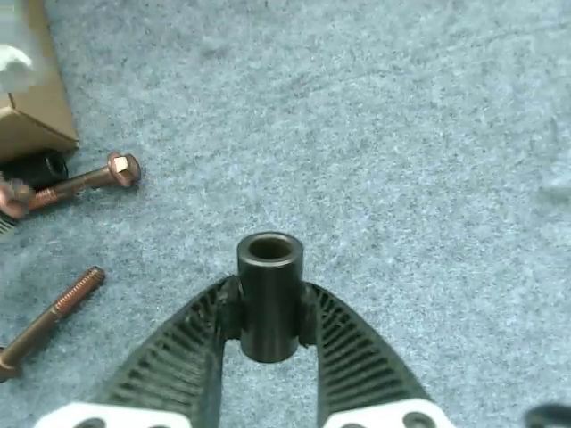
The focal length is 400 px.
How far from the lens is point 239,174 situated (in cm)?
22.4

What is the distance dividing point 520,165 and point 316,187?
11.1 cm

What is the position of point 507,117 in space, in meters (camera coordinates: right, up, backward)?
(0.117, 0.054, -0.223)

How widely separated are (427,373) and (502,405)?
4.0 cm

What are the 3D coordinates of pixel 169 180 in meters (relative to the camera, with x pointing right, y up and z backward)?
(-0.071, 0.019, -0.225)

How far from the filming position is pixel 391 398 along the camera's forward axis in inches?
3.21

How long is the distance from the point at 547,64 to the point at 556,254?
0.107 metres

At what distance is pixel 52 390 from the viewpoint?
0.700 feet

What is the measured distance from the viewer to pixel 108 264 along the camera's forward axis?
0.221 metres

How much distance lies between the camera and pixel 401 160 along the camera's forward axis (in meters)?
0.222

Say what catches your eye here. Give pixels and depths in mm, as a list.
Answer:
- held sleeve (270, 312): 109 mm

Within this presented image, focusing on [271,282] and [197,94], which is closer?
[271,282]

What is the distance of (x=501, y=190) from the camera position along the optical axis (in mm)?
218

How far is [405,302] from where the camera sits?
8.36 inches

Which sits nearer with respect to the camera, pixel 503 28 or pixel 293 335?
pixel 293 335

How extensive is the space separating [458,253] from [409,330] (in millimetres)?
48

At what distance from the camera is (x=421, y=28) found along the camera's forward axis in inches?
9.12

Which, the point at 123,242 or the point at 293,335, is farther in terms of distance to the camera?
the point at 123,242
